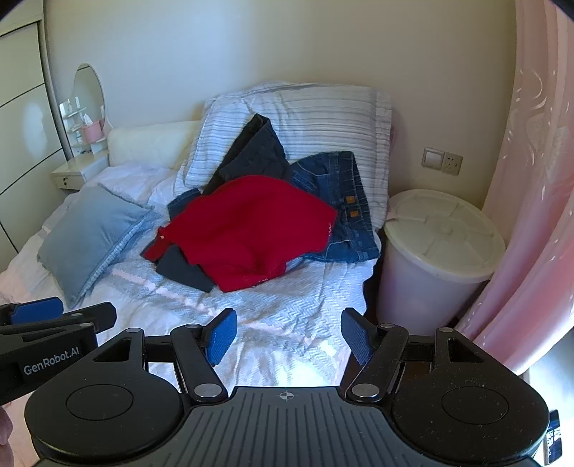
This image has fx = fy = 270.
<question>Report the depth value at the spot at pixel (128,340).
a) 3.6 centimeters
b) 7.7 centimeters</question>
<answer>b</answer>
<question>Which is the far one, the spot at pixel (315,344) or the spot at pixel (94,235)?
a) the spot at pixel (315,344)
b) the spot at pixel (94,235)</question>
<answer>b</answer>
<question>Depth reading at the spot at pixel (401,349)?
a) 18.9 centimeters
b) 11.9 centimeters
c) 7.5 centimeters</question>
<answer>c</answer>
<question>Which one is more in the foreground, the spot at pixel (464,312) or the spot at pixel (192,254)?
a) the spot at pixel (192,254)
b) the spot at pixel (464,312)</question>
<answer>a</answer>
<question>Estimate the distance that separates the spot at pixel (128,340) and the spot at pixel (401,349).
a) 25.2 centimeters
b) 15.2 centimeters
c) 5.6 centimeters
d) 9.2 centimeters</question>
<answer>d</answer>
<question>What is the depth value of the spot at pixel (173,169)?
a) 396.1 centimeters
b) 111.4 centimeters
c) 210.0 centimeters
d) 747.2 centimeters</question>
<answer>b</answer>
